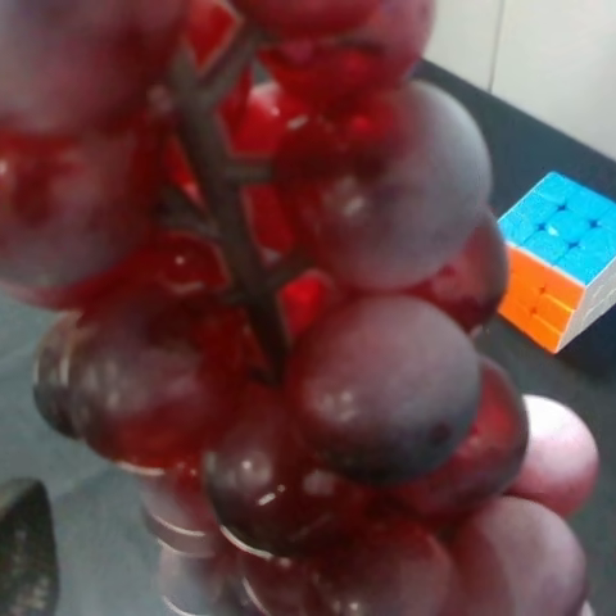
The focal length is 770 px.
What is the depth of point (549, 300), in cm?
34.7
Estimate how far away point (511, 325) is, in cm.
38.1
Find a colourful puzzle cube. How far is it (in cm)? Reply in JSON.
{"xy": [573, 243], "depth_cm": 33.9}
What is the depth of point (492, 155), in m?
0.45
